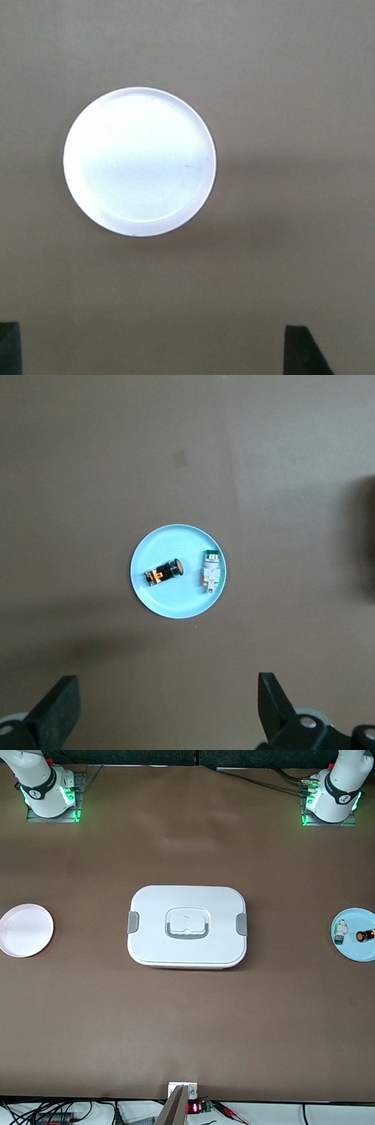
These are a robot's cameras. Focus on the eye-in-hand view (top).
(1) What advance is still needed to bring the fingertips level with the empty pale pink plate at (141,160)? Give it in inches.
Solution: 15.9 inches ahead.
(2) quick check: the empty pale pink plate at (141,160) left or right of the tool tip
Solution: Left.
